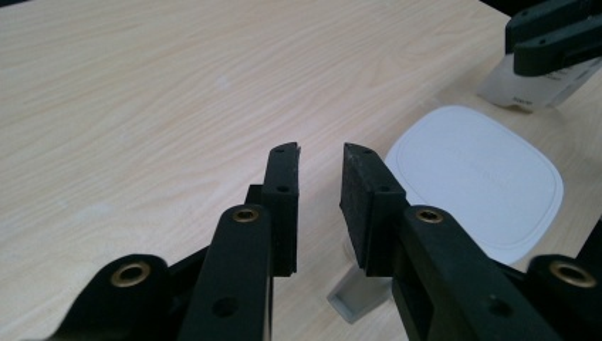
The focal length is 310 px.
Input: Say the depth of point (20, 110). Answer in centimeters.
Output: The depth is 28 cm.
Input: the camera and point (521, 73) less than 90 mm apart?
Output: Nope.
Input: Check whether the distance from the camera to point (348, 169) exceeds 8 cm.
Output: Yep.
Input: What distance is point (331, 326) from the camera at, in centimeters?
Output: Roughly 21 cm from the viewpoint.
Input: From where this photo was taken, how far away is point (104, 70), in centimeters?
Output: Looks like 32 cm.
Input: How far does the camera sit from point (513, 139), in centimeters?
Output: Looks like 16 cm.
